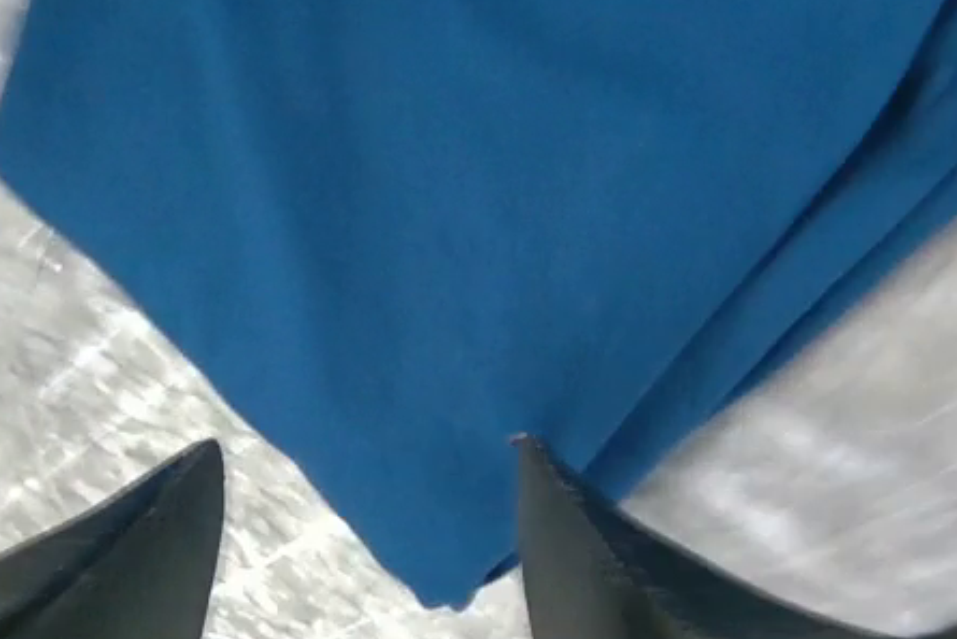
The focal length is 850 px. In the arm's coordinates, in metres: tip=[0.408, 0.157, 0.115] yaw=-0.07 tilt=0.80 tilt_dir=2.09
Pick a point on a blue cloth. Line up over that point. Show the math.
Blue cloth: pixel (469, 147)
Spot straight below the gripper: (513, 378)
Offset right in the picture ≈ -0.017 m
Offset up in the picture ≈ 0.054 m
Picture right, in the arm's axes = (cos(yaw), sin(yaw)) = (cos(-0.07), sin(-0.07)) = (0.998, -0.070)
Picture up, in the arm's axes = (-sin(yaw), cos(yaw)) = (0.070, 0.998)
Move = offset right · picture right + offset up · picture up = -0.017 · (0.998, -0.070) + 0.054 · (0.070, 0.998) = (-0.013, 0.055) m
Goal = tip + move = (0.408, 0.157) + (-0.013, 0.055) = (0.395, 0.212) m
Length of the move = √((-0.013)² + 0.055²) = 0.057 m
Lined up before moving (within 0.02 m)? 0.057 ≥ 0.02, so no
